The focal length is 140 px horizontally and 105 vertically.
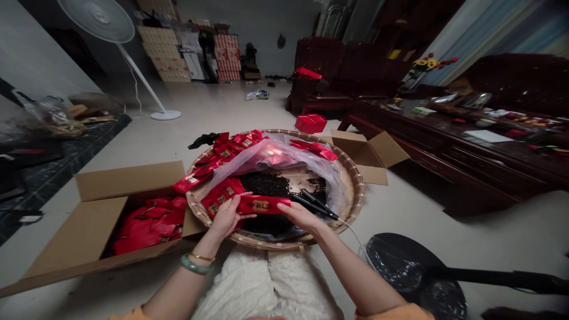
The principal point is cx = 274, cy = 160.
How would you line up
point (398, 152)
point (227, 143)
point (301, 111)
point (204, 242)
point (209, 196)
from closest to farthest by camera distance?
1. point (204, 242)
2. point (209, 196)
3. point (227, 143)
4. point (398, 152)
5. point (301, 111)

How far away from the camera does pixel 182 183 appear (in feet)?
1.592

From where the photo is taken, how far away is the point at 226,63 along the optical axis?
12.049 ft

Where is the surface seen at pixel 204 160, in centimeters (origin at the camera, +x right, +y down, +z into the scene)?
(-29.4, 0.2, 58.4)

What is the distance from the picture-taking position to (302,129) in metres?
1.720

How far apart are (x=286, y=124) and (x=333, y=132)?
743 millimetres

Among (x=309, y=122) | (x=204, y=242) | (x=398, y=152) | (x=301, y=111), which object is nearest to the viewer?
(x=204, y=242)

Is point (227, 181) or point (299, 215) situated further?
point (227, 181)

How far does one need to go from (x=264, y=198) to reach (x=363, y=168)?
699 mm

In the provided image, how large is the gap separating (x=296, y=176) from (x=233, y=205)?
0.313 m

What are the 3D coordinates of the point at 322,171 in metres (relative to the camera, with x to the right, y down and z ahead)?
(0.166, 0.053, 0.484)

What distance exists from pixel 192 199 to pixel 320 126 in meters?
1.615

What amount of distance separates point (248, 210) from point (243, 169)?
198 millimetres

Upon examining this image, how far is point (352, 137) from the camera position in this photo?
45.96 inches

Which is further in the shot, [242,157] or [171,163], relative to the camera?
[171,163]

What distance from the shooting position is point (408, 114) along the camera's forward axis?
2.354 meters

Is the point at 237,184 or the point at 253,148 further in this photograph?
the point at 237,184

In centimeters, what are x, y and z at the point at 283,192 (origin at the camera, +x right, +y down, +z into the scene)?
(3.2, 15.7, 50.2)

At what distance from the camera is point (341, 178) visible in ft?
1.948

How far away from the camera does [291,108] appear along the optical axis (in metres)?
2.105

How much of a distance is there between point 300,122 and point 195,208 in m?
1.561

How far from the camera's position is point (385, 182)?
0.785 metres

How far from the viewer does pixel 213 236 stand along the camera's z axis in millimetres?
292
